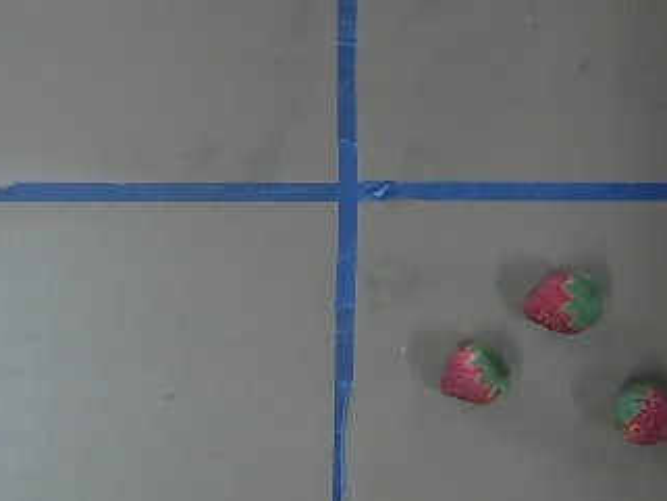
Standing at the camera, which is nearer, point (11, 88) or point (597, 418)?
point (11, 88)

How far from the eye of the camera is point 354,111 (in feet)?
1.65

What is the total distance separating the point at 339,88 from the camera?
50.2 cm

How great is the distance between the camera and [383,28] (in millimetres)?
501

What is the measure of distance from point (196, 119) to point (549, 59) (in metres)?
0.19

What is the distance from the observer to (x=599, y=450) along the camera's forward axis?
53.3 cm

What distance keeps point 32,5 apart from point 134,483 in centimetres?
25.6

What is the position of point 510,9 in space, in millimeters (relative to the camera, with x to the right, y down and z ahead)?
(92, -126, 505)

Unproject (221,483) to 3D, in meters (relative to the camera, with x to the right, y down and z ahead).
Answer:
(-0.060, 0.125, 0.518)

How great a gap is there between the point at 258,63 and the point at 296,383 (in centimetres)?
17.0

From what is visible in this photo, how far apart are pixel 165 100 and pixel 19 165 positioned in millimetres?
82

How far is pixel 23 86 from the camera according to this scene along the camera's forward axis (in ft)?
1.61

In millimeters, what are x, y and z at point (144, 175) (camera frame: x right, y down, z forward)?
(-99, -39, 499)

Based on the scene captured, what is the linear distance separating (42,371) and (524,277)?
0.26 m

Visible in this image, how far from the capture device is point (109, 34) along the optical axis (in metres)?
0.49

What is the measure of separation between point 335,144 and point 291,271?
71 millimetres

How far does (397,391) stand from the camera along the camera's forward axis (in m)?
0.52

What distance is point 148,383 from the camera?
1.673 feet

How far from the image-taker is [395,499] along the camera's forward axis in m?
0.53

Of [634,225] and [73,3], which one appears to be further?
[634,225]
